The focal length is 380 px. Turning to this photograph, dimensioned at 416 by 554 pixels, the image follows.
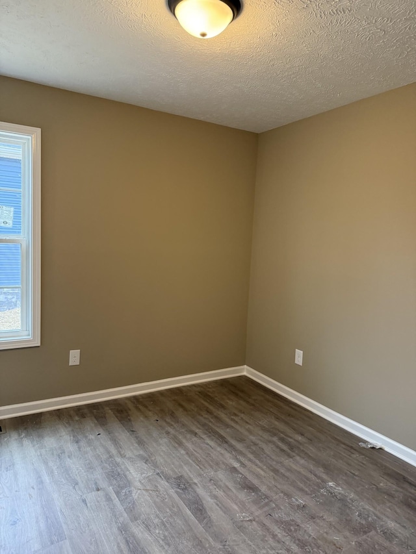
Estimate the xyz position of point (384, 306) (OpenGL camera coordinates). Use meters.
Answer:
(1.21, -0.20, -2.62)

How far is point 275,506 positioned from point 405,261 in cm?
167

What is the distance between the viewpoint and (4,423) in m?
2.71

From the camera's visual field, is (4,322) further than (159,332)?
No

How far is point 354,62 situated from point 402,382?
1988 millimetres

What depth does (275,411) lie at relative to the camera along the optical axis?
3.14 m

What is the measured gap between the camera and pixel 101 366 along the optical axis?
10.4 feet

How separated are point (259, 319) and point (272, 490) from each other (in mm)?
1826

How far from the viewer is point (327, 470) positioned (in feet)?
7.75

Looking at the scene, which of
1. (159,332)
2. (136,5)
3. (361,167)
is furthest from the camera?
(159,332)

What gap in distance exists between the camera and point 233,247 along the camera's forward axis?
3.75 meters

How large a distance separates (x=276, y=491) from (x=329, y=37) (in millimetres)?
2404

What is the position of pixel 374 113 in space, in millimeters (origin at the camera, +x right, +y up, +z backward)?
(1144, 1129, -2645)

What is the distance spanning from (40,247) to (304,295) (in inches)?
83.9

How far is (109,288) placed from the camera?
312cm

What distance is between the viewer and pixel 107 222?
3.06 meters

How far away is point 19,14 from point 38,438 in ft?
8.00

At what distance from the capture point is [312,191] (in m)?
3.18

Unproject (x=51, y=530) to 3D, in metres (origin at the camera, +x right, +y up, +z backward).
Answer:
(-0.73, -1.18, -1.78)

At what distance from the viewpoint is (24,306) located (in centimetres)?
289

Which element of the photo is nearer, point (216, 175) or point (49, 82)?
point (49, 82)

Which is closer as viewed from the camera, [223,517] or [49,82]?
[223,517]

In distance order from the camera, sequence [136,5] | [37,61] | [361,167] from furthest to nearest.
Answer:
1. [361,167]
2. [37,61]
3. [136,5]
